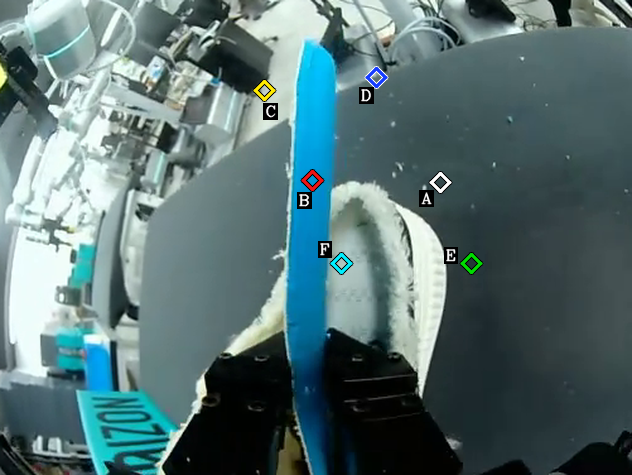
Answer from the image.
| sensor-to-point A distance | 153 millimetres. |
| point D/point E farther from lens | Point D. |
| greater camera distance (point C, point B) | Point C. |
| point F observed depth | 146 millimetres. |
